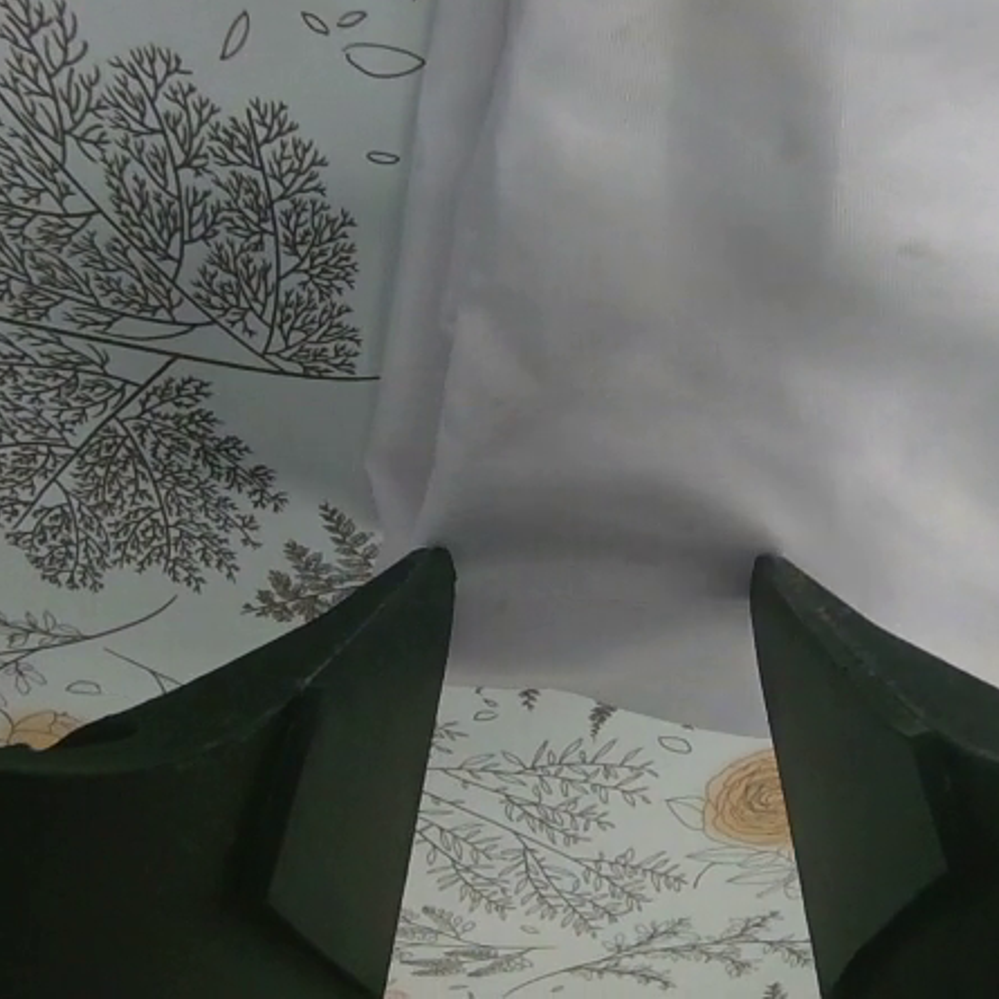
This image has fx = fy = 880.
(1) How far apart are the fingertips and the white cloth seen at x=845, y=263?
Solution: About 64 mm.
